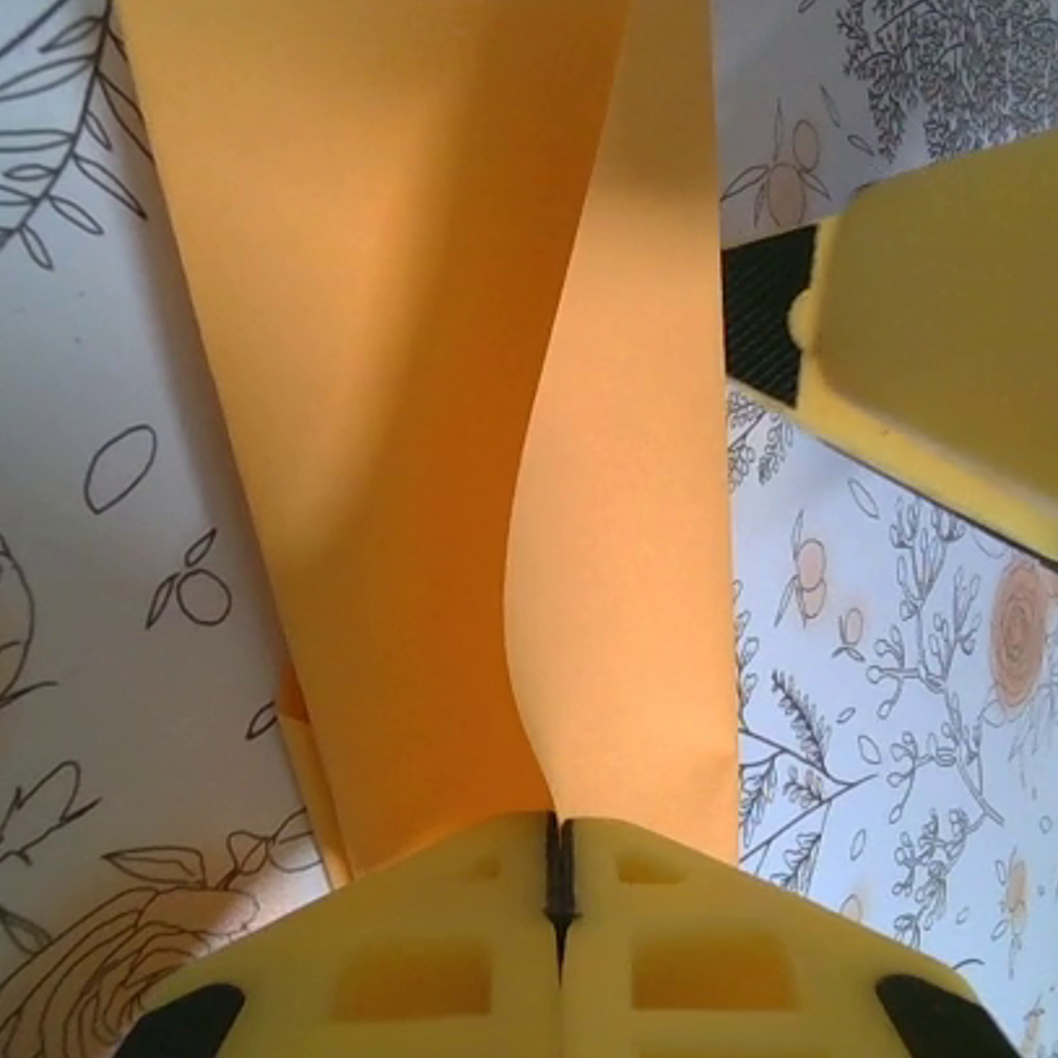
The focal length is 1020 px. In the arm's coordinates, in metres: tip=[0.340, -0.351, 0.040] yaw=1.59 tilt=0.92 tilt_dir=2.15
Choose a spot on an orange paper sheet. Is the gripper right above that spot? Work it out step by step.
Orange paper sheet: at (440, 196)
Going straight down, the gripper lands at: (467, 838)
Offset right in the picture ≈ -0.003 m
Offset up in the picture ≈ 0.064 m
Picture right, in the arm's axes = (cos(yaw), sin(yaw)) = (cos(1.59), sin(1.59)) = (-0.019, 1.000)
Picture up, in the arm's axes = (-sin(yaw), cos(yaw)) = (-1.000, -0.019)
Move = offset right * picture right + offset up * picture up = -0.003 * (-0.019, 1.000) + 0.064 * (-1.000, -0.019) = (-0.064, -0.004) m
Goal = tip + move = (0.340, -0.351) + (-0.064, -0.004) = (0.276, -0.355) m
Length of the move = sqrt((-0.064)^2 + (-0.004)^2) = 0.064 m
Lined up (within 0.02 m)? 0.064 >= 0.02, so no
